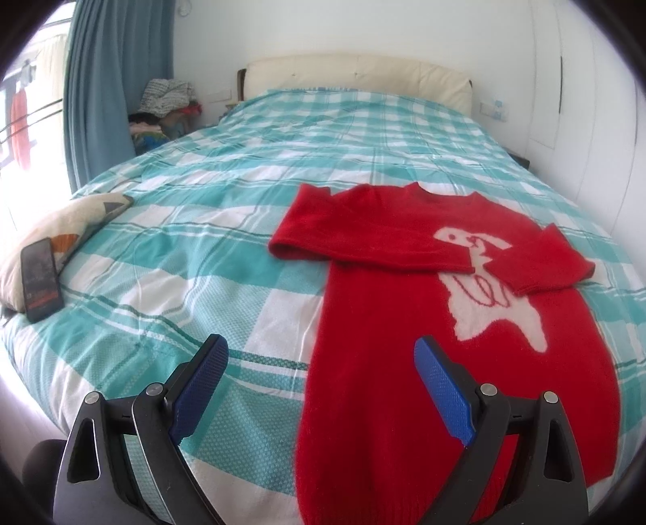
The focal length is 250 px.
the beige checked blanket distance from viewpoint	not in the image
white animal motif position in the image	column 496, row 306
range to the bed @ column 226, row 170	20.4 inches
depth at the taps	taps not found
